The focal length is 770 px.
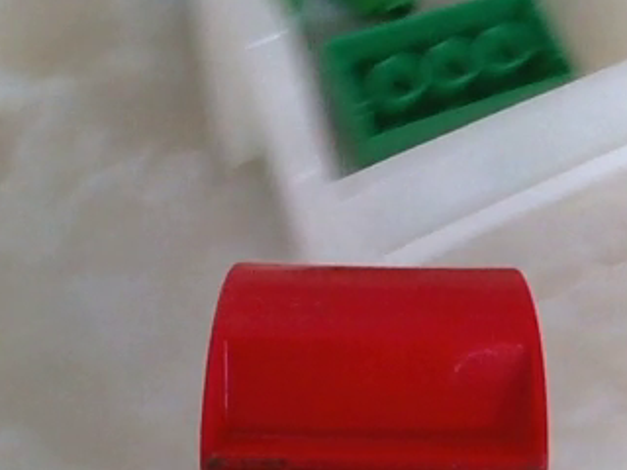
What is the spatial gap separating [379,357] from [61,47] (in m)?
0.192

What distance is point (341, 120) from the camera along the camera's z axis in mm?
206

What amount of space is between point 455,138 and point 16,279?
0.390 feet

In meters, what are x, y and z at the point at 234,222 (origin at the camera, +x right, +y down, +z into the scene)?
(-0.022, -0.003, 0.216)

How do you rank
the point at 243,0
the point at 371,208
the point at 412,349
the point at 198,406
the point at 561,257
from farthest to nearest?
the point at 561,257, the point at 198,406, the point at 371,208, the point at 243,0, the point at 412,349

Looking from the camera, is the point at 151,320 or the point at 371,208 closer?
the point at 371,208

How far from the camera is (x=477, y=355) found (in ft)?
0.231

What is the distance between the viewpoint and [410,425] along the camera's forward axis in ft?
0.230

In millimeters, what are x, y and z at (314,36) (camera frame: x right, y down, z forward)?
(1, -59, 237)

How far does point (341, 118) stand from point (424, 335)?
0.141 m

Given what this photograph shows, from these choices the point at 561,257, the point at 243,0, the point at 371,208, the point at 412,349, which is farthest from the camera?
the point at 561,257

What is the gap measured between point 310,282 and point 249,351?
1.0 centimetres

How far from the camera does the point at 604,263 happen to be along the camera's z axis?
219 mm

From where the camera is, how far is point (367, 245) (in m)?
0.174

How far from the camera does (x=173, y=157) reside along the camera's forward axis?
0.222 meters

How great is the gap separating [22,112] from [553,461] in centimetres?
17.5

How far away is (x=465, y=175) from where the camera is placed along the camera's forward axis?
0.584 ft

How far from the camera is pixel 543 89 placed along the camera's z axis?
202 mm

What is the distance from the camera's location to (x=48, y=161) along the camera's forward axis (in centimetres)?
21.9

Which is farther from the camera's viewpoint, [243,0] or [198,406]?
[198,406]

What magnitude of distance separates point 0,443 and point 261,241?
0.274ft

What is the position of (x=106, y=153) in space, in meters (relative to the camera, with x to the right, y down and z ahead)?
(-0.057, -0.022, 0.221)
